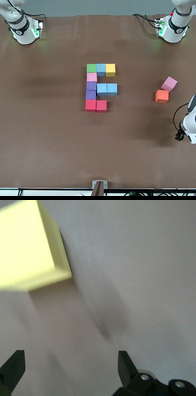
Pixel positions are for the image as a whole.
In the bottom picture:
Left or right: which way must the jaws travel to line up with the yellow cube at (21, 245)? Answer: Left
